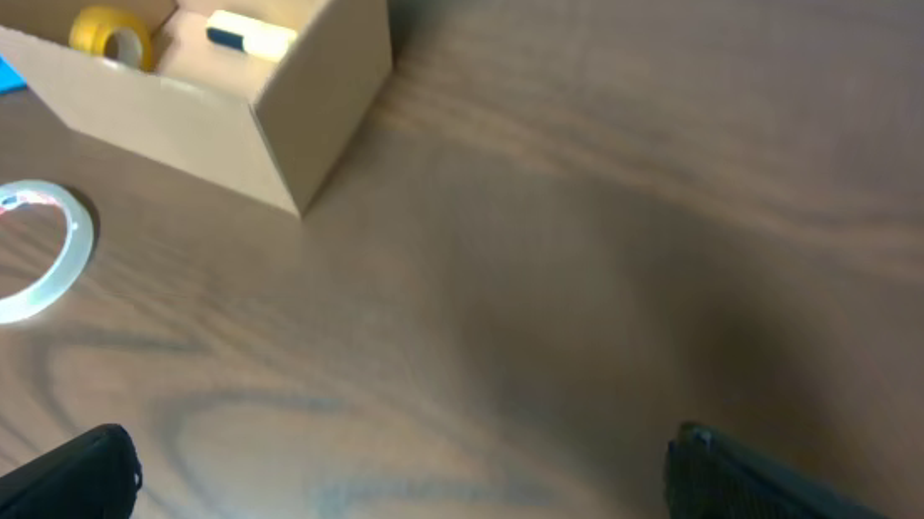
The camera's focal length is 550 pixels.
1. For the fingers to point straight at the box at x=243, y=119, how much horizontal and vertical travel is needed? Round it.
3 inches left / 1 inch up
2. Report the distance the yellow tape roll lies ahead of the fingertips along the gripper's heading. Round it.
12 inches
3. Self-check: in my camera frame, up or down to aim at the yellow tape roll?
up
